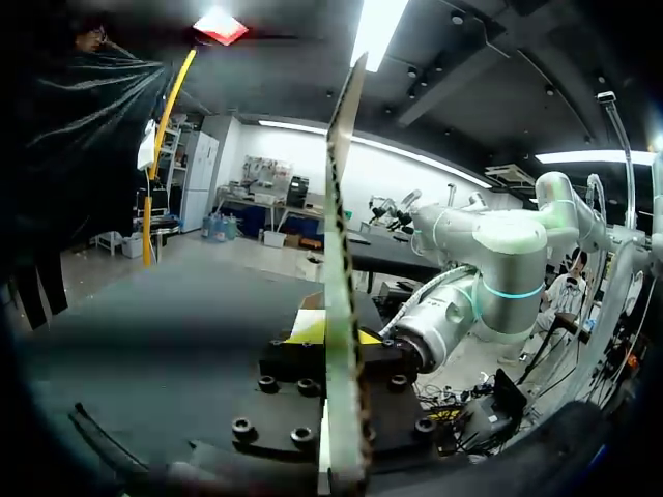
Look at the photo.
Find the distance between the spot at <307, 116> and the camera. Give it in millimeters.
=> 4216 millimeters
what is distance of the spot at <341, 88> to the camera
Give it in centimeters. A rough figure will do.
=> 338 centimeters
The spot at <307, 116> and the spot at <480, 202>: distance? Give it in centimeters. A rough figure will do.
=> 421 centimeters
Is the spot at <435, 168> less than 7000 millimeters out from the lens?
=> yes
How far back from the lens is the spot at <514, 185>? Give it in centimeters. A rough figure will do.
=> 393 centimeters
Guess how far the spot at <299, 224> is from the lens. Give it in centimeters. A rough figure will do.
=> 445 centimeters
